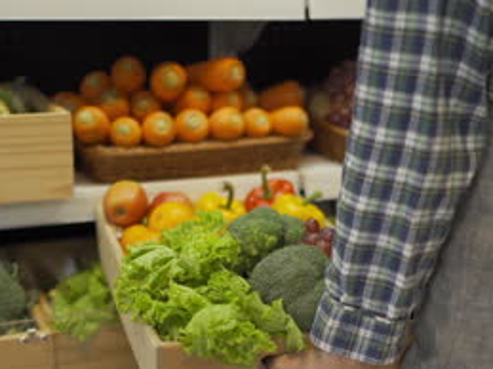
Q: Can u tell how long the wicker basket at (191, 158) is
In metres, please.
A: About 0.34 meters
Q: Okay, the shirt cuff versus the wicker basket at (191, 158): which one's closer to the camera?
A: The shirt cuff
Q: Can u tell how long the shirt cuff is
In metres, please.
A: About 0.10 meters
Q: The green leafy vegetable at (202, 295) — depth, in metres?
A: About 1.47 meters
